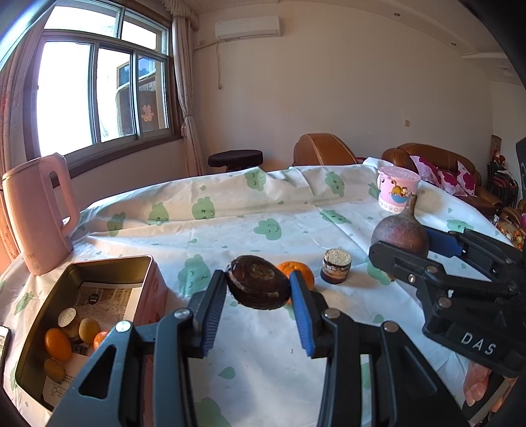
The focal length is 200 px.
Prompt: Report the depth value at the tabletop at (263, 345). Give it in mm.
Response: 153 millimetres.

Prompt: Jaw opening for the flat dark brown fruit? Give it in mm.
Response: 41 millimetres.

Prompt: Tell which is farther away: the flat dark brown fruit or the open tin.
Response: The open tin.

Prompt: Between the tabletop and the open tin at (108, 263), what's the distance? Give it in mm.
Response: 202 millimetres.

